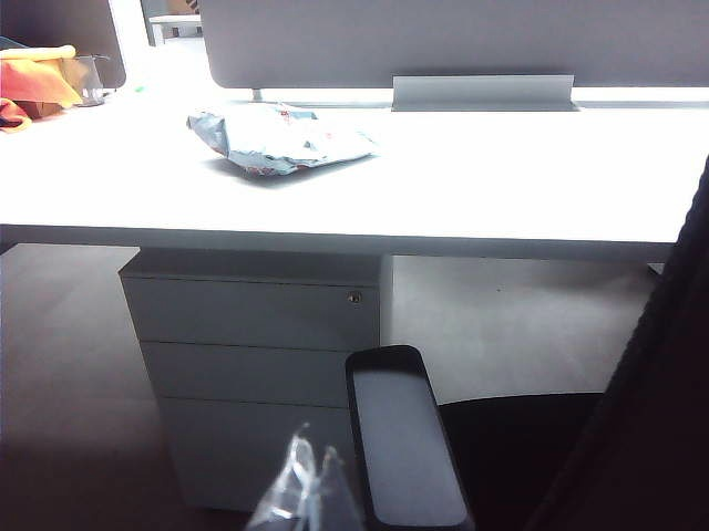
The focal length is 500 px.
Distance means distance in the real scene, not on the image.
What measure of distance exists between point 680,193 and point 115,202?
71.8cm

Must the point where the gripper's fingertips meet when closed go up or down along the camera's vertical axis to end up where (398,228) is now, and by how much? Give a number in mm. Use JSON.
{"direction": "up", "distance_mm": 81}

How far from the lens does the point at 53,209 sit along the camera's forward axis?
64.6cm

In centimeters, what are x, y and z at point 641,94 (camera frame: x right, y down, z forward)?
(61.6, -38.2, 112.0)

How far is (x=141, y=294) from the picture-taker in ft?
2.788

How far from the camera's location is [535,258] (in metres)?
0.541

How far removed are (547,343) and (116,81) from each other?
1379 mm

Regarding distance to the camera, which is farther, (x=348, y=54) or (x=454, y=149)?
(x=348, y=54)

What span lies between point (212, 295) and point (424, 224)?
437 mm

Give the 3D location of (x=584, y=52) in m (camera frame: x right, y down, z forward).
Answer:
(0.454, -0.443, 1.042)

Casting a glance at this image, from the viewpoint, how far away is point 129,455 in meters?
1.225

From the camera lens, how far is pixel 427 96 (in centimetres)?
107.5

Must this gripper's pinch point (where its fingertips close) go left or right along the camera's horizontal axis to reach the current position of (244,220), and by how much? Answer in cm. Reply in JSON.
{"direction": "left", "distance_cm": 13.2}

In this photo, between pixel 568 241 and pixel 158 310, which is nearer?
pixel 568 241

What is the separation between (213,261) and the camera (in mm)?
862

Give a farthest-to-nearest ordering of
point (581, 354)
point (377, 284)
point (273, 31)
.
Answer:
point (581, 354) > point (273, 31) > point (377, 284)

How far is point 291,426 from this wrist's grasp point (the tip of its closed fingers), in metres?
0.957

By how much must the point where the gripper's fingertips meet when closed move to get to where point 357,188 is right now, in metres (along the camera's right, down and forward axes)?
(0.000, -0.144, 0.584)

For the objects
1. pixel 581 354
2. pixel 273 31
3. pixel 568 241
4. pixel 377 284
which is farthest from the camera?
pixel 581 354

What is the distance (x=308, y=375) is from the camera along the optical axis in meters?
0.930

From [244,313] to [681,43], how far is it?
1019mm

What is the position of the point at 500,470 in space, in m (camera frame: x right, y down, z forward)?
(0.163, 0.245, 0.606)

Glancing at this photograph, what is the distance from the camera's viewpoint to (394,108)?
1083mm

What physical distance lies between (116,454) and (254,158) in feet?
3.025

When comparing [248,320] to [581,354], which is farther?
[581,354]

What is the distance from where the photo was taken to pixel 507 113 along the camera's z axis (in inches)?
40.70

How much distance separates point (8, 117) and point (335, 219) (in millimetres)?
873
